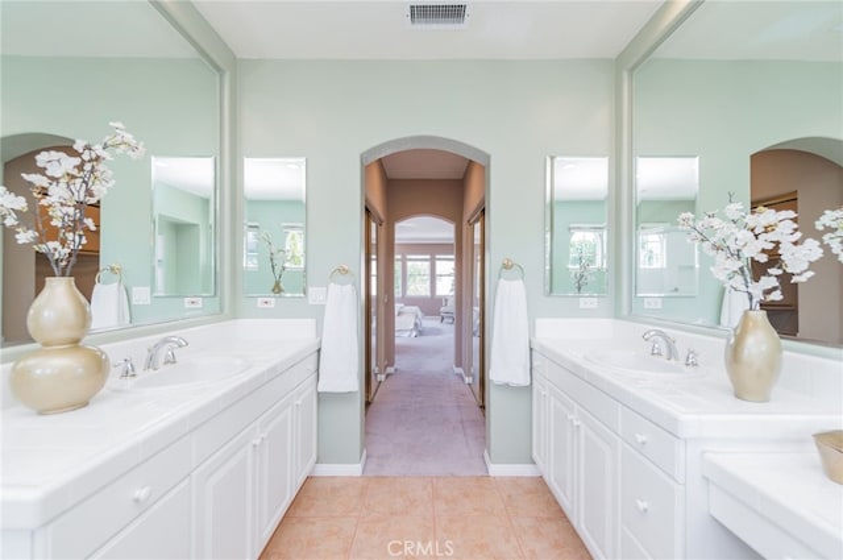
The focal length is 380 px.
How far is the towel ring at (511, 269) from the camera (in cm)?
244.5
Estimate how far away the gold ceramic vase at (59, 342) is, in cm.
107.3
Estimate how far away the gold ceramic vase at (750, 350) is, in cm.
117.7
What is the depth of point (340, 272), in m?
2.436
